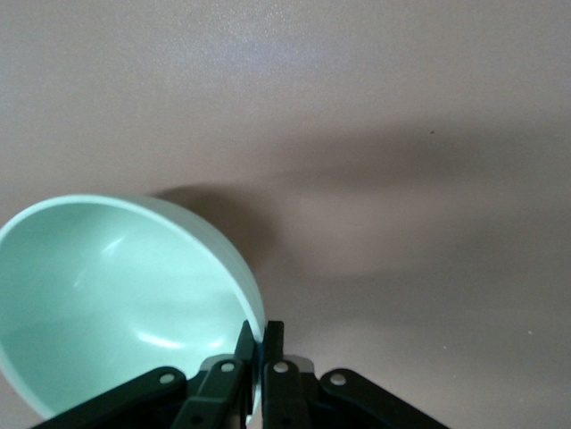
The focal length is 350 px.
In this image, the depth of point 128,238 is roughly 18.0cm.
The picture puts point 501,248 at a depth of 18.0cm.
Compared with point 70,357, point 399,340 is farther from the lens by 3.3cm.
Point 108,128 lies at roughly 18.2cm from the camera.
Seen from the camera, of point 277,349 and point 153,103 the further one is point 153,103.
Point 501,248 and point 70,357 are 22.8cm apart.
